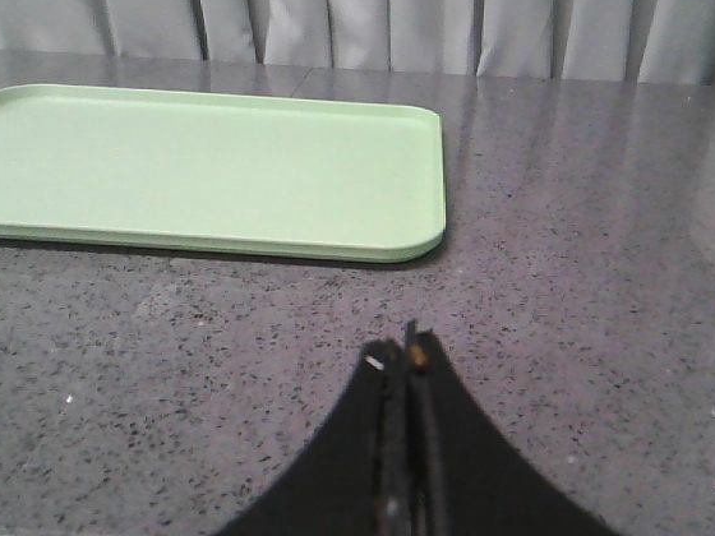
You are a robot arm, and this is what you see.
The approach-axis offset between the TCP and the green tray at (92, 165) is 12.1 inches.
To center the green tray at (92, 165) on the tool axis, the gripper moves 8.0 inches left and 1.8 inches down.
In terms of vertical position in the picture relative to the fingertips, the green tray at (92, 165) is further up.
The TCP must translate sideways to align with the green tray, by 8.0 inches left.
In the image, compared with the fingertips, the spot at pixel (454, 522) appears lower.
